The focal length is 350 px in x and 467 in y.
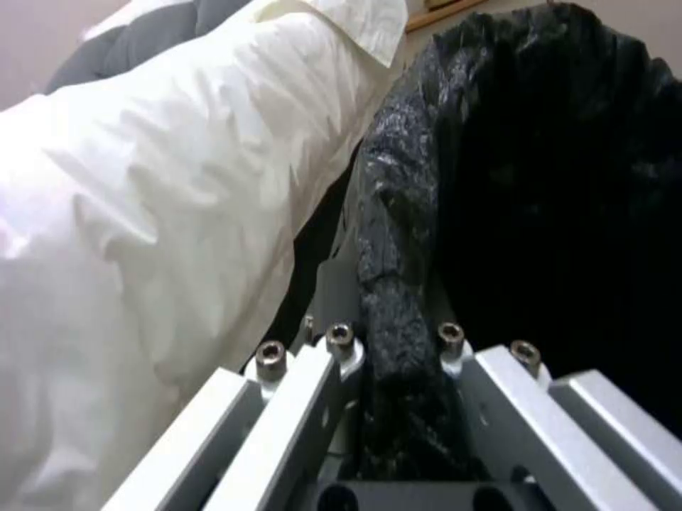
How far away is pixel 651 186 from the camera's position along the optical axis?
6.67 inches

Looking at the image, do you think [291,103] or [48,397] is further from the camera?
[291,103]

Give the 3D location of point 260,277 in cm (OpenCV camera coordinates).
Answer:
(-9.3, 2.1, 41.0)

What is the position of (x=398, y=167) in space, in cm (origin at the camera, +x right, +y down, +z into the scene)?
(2.1, -2.2, 12.1)

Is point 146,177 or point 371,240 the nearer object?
point 371,240

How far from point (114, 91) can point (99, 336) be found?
0.188m

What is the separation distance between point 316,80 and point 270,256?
12.22 inches

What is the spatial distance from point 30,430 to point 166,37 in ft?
3.549

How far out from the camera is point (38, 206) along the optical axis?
248mm

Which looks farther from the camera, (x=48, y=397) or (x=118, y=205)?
(x=118, y=205)

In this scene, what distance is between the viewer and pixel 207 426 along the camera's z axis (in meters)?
0.070

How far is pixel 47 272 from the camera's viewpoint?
0.795 feet

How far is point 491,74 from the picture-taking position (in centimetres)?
15.1

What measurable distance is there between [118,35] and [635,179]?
5.246 ft

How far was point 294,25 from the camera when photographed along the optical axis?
25.26 inches

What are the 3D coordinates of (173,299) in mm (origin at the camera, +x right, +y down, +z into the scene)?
(-152, 32, 317)

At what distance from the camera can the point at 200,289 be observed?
0.341 metres

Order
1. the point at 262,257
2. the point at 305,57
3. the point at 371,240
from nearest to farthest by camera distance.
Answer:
1. the point at 371,240
2. the point at 262,257
3. the point at 305,57

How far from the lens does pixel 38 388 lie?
0.769 ft

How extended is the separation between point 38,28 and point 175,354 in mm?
2013

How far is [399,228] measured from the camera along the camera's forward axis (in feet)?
0.360

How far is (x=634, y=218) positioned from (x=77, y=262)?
1.178ft

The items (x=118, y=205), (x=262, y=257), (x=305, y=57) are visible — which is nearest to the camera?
(x=118, y=205)
